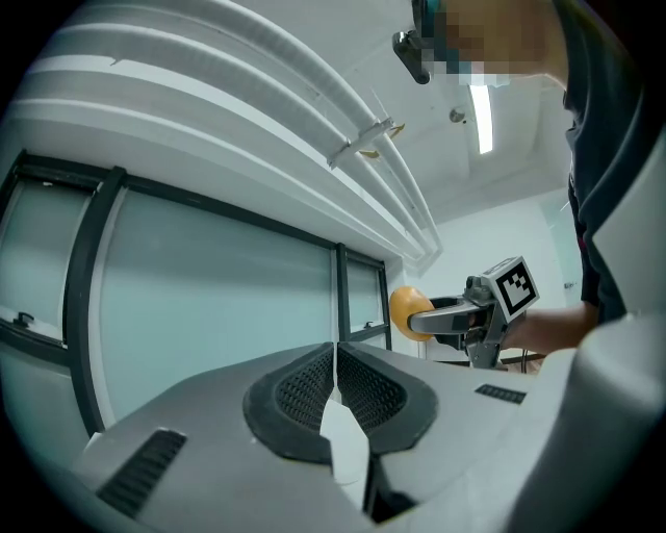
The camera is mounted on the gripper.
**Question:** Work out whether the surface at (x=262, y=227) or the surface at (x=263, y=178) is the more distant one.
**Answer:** surface at (x=262, y=227)

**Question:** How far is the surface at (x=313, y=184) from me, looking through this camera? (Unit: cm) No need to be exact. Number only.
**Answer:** 101

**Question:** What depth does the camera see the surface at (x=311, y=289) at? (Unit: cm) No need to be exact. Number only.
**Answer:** 127

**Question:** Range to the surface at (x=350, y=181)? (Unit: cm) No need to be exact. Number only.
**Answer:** 115

